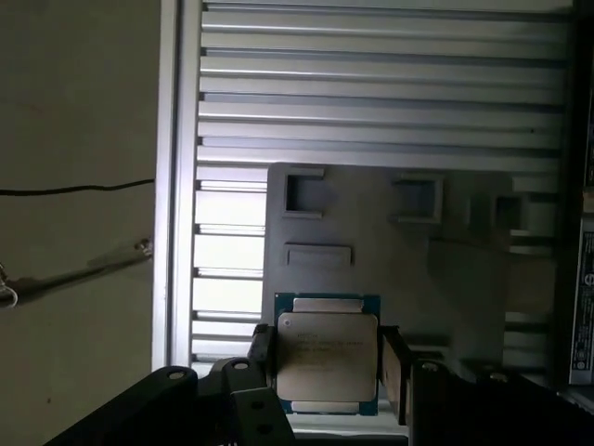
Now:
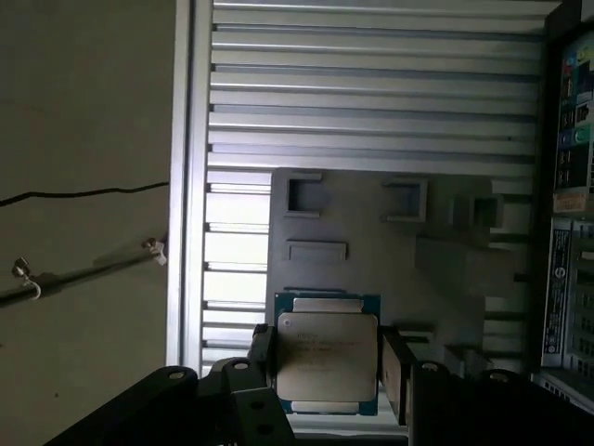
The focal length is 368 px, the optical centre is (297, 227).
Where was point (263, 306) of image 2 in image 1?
[256, 315]
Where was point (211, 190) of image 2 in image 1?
[201, 188]
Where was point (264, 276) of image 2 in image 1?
[259, 283]
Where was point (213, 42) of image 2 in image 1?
[204, 23]
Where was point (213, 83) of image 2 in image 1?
[203, 69]
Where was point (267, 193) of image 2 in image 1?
[263, 191]
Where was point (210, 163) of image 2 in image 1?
[200, 157]
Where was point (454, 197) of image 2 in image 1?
[471, 195]
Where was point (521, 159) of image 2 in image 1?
[545, 153]
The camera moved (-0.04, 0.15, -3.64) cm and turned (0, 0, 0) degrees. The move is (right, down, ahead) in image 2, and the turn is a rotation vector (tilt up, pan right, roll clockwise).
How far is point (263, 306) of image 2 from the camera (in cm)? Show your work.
Match in image 1: (256, 315)
Lens distortion: small
With the camera's turn undone = (256, 315) rotated by (0, 0, 0) degrees = (256, 315)
Parallax in y = 315 - 306 = 9 px, too small to triangulate
Depth by eye ≈ 37.0 cm
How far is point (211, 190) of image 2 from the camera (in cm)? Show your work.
Match in image 1: (201, 188)
Lens distortion: small
With the camera's turn undone = (201, 188) rotated by (0, 0, 0) degrees = (201, 188)
Parallax in x = 201 - 211 = -10 px
Pixels from centre = 201 - 297 = -96 px
Depth = (focal length · move right - pixels from centre · move ahead) / parallax = (368 · (-0.04) - (-96) · (-3.64)) / (-10) = (-14.72 - 349.44) / (-10) = -364.16 / (-10) = 36.4 cm
